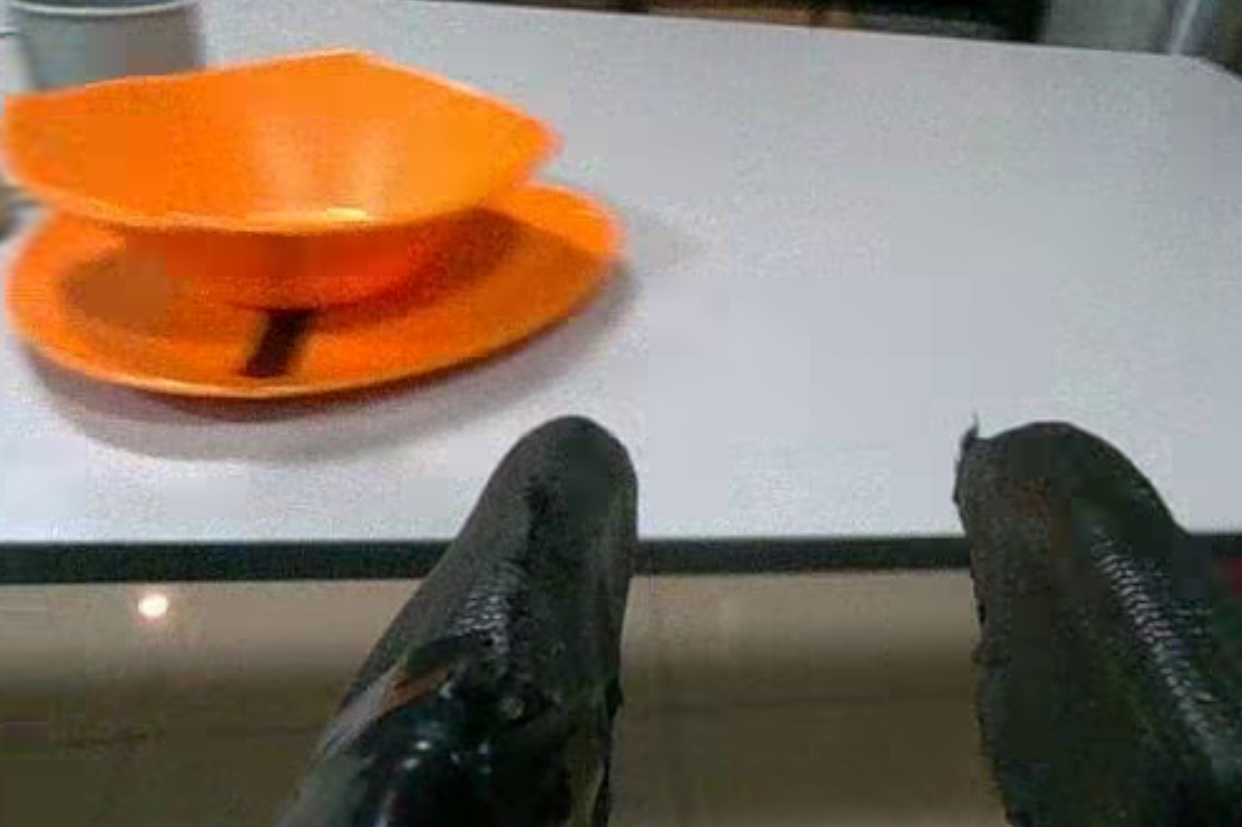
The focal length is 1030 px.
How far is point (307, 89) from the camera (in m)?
0.459
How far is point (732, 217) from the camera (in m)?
0.516
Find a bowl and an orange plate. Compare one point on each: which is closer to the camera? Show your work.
Bowl: pixel (307, 182), depth ~ 45.1 cm
Orange plate: pixel (101, 307), depth ~ 37.2 cm
Comparison: 37.2 < 45.1
Closer: orange plate
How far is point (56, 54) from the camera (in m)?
0.451
